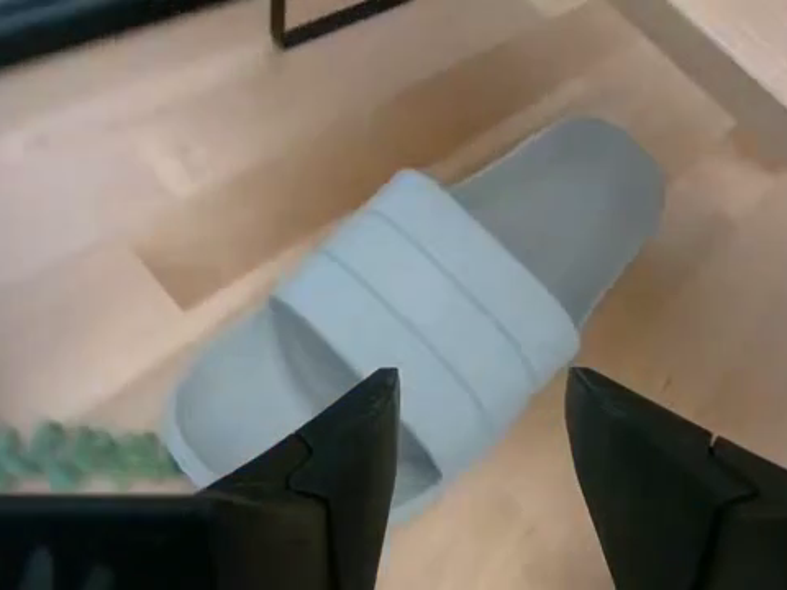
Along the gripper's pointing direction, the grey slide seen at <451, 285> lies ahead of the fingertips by 0.082 m.
